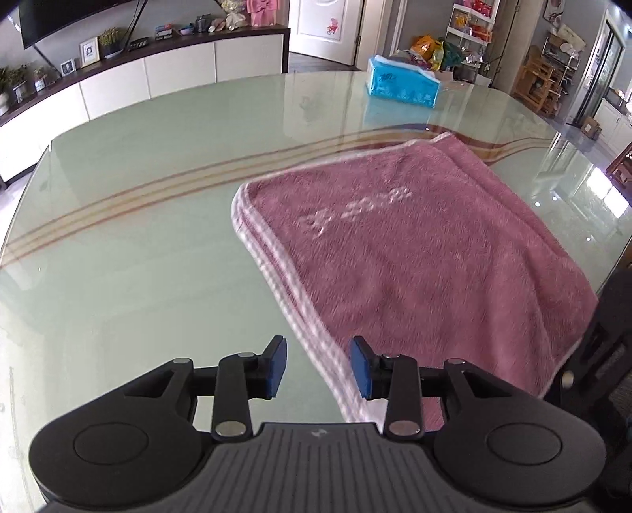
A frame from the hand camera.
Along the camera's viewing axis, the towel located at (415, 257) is 257 mm out.
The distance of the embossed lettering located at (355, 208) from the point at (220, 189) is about 142 mm.
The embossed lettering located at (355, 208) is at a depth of 283 mm.
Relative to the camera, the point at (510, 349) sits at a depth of 211 mm.
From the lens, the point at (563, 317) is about 232 mm away.
